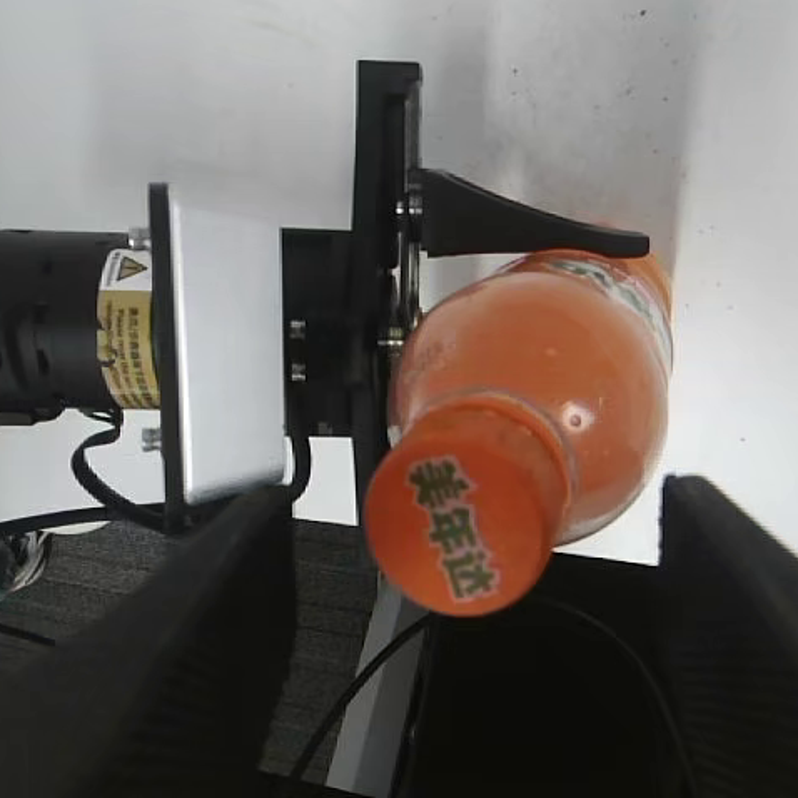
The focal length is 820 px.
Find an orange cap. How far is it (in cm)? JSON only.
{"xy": [466, 505], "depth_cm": 12.5}
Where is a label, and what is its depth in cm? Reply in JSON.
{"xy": [124, 297], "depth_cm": 24.7}
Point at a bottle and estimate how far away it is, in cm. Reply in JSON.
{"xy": [528, 389], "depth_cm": 14.9}
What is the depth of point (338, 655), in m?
1.394
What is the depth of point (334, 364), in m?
0.241
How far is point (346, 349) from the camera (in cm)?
23.8
